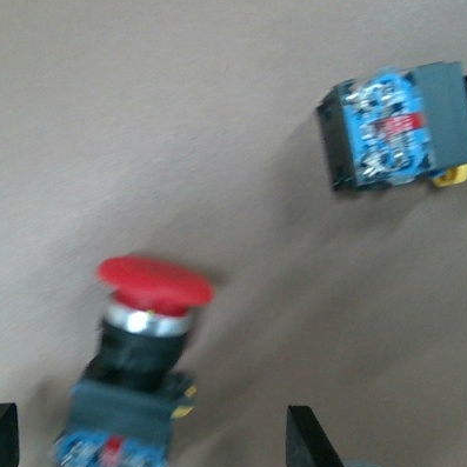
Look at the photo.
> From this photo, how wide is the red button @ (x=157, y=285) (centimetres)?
1.6
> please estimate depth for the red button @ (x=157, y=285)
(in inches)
5.5
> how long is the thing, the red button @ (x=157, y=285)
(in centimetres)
3.6
